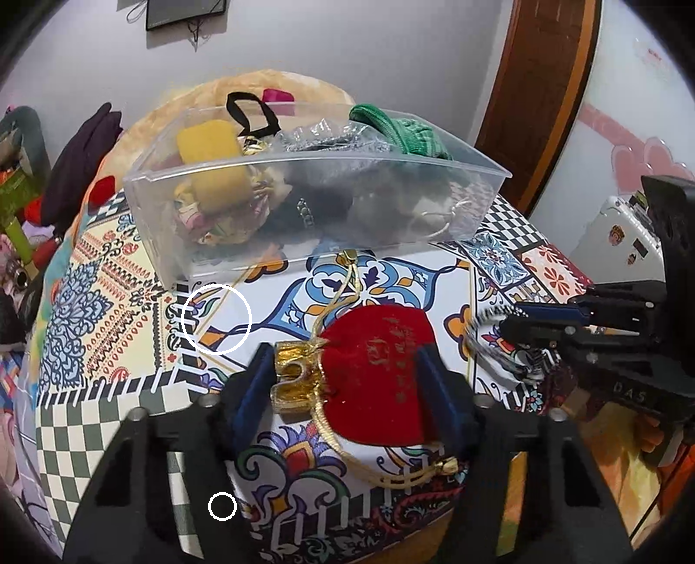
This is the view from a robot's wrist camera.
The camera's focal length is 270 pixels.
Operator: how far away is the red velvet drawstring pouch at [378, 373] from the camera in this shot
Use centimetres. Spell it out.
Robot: Eleven centimetres
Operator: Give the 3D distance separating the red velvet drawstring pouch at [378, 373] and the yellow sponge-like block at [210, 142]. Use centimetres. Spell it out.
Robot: Sixteen centimetres
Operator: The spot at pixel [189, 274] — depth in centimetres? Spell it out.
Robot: Fifteen centimetres
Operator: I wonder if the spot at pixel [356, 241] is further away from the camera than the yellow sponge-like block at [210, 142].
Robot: Yes
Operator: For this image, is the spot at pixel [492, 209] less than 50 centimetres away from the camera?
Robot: Yes
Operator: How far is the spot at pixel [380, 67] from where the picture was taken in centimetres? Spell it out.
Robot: One hundred twenty-three centimetres
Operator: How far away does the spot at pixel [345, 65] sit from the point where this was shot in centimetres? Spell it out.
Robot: One hundred sixteen centimetres
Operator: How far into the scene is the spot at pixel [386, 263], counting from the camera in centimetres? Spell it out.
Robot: Eighteen centimetres
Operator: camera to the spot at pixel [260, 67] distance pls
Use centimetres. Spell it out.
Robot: One hundred centimetres
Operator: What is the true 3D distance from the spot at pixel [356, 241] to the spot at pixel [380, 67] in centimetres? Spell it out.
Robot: One hundred sixty-five centimetres
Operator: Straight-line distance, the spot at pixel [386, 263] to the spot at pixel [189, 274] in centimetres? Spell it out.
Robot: Thirteen centimetres
